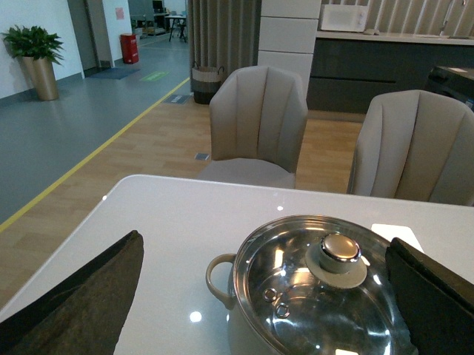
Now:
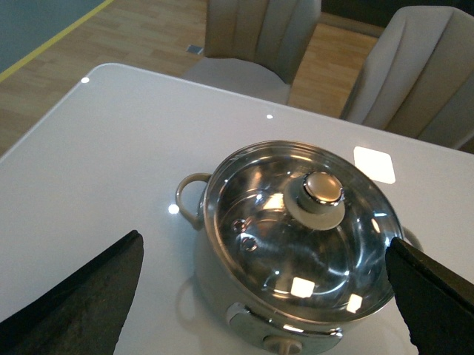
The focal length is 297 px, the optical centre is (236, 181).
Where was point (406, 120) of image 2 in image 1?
[410, 188]
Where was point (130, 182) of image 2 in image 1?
[158, 277]
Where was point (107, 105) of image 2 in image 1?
[132, 210]
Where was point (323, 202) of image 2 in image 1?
[343, 259]
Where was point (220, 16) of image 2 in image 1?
[222, 126]
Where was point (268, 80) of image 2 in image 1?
[273, 172]
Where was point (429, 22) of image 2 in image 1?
[403, 104]
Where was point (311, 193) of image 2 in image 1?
[330, 253]
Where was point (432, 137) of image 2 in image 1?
[442, 200]
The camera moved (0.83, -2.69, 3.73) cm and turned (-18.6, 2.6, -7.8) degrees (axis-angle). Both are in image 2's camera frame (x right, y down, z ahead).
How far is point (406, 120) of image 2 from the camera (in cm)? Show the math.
Match in image 1: (410, 188)
Lens distortion: small
Without the rotation = (410, 188) rotated by (18.6, -2.6, 7.8) degrees = (402, 114)
Disparity in y = 114 - 120 = -6 px, too small to triangulate
Estimated depth ≈ 111.3 cm
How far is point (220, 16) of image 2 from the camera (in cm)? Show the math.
Match in image 1: (222, 126)
Lens distortion: small
Without the rotation = (222, 126) rotated by (18.6, -2.6, 7.8) degrees = (222, 13)
Disparity in y = 13 - 16 = -3 px, too small to triangulate
Estimated depth ≈ 126.2 cm
